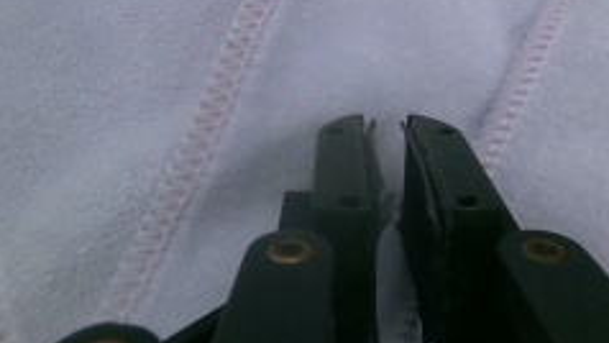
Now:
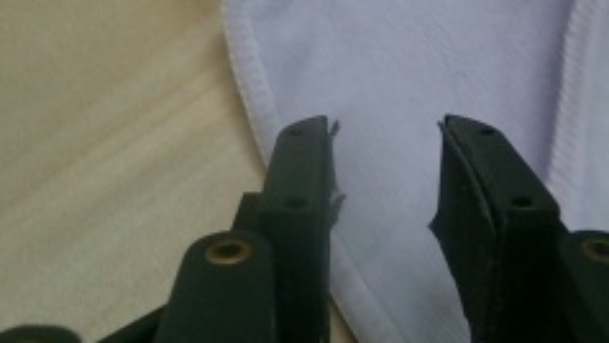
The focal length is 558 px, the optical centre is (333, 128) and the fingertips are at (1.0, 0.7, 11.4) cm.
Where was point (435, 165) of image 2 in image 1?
[401, 167]
